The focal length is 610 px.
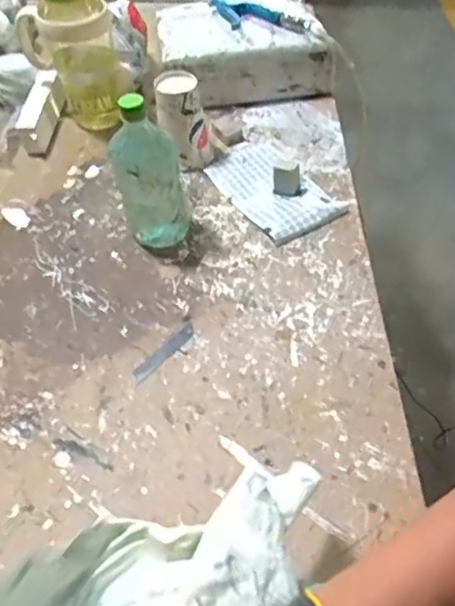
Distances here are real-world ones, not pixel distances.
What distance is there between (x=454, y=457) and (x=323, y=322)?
94.6 cm

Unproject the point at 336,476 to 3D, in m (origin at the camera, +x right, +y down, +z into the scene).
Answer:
(0.113, 0.178, 0.616)

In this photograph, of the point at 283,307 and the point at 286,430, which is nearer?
the point at 286,430

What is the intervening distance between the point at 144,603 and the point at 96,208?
2.107ft

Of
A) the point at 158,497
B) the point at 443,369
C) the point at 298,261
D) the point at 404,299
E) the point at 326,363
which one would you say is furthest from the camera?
the point at 404,299

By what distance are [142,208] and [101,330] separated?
0.567 ft

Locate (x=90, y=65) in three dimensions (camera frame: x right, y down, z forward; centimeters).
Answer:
(-23.0, -40.3, 106.4)

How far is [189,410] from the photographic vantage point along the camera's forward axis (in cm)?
68.7

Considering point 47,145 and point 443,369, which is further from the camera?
point 443,369

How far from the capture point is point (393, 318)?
1950mm

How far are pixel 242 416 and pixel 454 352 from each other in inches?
51.90

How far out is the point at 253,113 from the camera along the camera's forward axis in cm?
110.2

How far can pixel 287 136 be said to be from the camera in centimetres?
104.1

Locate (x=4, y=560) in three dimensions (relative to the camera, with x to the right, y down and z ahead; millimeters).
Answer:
(-210, 244, 596)

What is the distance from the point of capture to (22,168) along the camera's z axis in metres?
1.020

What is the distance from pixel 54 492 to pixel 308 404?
28.2 centimetres

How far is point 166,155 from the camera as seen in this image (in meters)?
0.793

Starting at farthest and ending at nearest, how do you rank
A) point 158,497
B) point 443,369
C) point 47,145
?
point 443,369 > point 47,145 > point 158,497

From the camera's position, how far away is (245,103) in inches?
43.93

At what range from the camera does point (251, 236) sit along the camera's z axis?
2.865ft

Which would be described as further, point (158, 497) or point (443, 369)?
point (443, 369)

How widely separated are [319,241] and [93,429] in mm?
396

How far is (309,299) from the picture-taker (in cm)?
78.4
